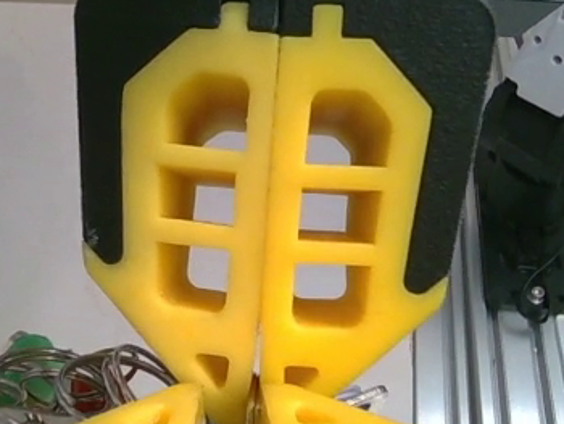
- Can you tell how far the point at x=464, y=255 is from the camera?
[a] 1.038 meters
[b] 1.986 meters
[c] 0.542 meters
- c
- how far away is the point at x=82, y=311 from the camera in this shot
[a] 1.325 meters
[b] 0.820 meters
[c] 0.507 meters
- c
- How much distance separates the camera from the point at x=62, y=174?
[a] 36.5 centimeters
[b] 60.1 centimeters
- b
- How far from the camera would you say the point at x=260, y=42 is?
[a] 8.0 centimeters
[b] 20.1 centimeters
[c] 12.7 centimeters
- a
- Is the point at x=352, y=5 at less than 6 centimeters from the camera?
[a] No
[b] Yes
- a
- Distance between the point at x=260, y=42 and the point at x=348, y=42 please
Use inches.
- 0.4 inches
